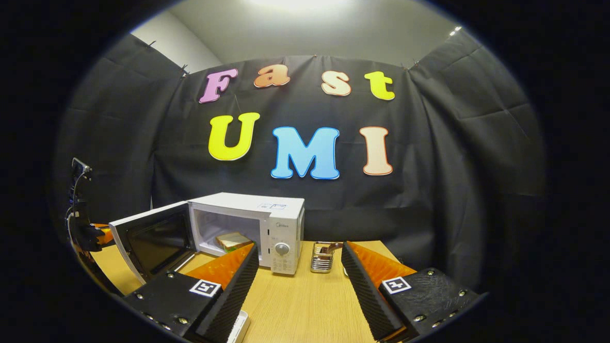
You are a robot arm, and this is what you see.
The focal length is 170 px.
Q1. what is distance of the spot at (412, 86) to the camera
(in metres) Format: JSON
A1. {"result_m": 0.806}

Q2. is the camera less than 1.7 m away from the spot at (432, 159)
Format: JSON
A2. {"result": true}

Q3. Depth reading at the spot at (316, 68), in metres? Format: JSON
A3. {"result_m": 0.895}

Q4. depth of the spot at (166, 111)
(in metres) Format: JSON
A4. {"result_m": 0.843}

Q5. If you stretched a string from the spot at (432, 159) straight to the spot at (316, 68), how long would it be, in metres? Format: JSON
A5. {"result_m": 0.948}

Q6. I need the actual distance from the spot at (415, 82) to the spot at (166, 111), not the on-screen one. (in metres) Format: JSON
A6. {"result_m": 1.815}

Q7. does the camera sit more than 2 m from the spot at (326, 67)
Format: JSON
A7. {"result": false}

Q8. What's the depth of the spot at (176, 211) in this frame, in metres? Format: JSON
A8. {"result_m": 0.397}

